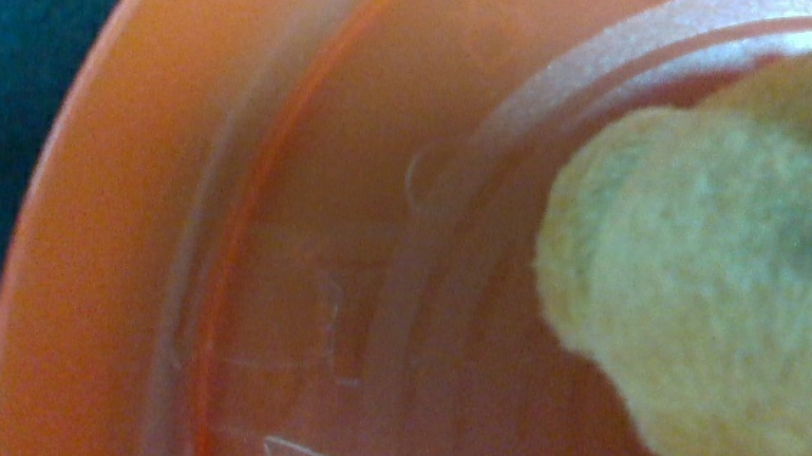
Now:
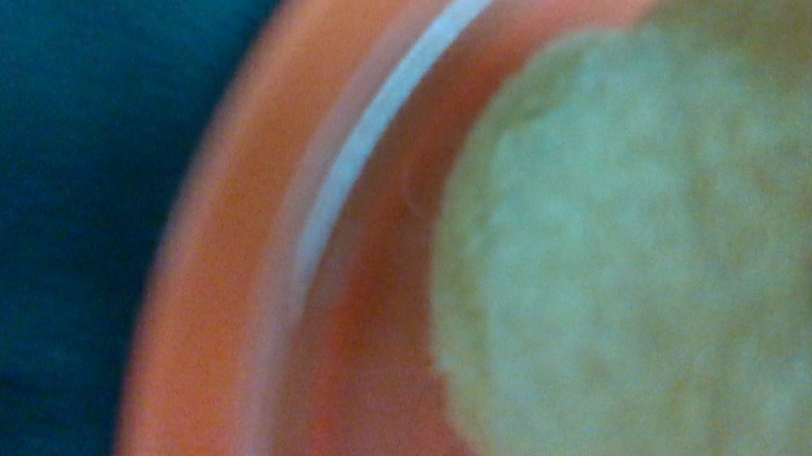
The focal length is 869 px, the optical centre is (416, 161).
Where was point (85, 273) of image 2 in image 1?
out of view
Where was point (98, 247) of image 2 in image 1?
out of view
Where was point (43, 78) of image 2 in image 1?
out of view
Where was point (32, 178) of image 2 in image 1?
out of view
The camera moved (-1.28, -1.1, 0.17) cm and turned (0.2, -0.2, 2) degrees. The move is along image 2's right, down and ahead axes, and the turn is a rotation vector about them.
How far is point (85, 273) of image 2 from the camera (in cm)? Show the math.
Match in image 1: out of view, so can't triangulate
Estimated depth ≈ 10.8 cm
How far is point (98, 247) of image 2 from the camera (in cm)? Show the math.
Match in image 1: out of view, so can't triangulate
Estimated depth ≈ 10.8 cm
